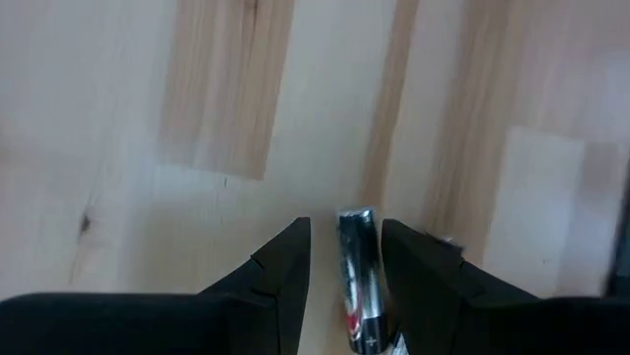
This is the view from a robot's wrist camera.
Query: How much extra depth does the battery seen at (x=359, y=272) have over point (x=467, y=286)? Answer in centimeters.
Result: Roughly 4.0 centimetres.
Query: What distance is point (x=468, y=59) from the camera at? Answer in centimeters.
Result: Roughly 11.4 centimetres.
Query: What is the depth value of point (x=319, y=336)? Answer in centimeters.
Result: Roughly 11.3 centimetres.
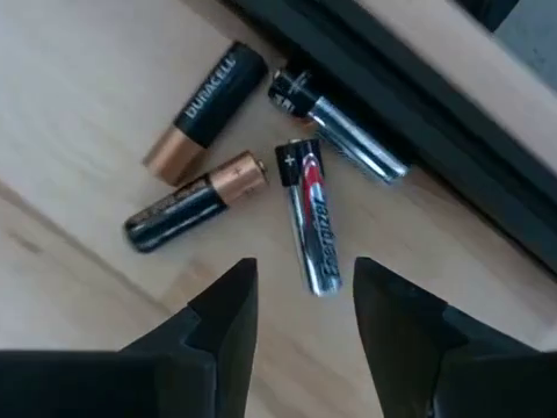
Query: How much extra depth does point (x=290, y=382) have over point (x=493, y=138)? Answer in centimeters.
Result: Roughly 2.7 centimetres.
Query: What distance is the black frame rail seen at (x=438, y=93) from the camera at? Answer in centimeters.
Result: Roughly 10.8 centimetres.
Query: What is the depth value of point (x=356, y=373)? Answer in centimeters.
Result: Roughly 13.5 centimetres.
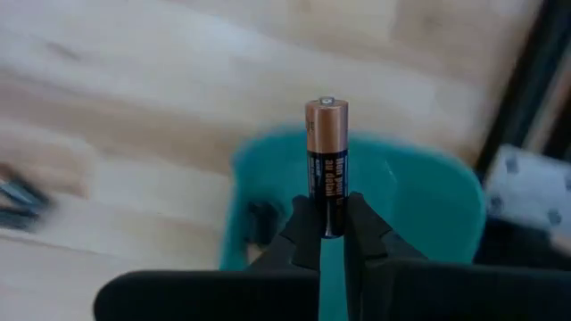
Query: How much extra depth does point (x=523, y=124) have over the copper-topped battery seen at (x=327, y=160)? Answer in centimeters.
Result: Roughly 13.7 centimetres.
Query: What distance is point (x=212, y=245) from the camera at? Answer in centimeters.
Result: Roughly 23.9 centimetres.
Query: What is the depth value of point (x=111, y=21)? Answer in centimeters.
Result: Roughly 19.6 centimetres.
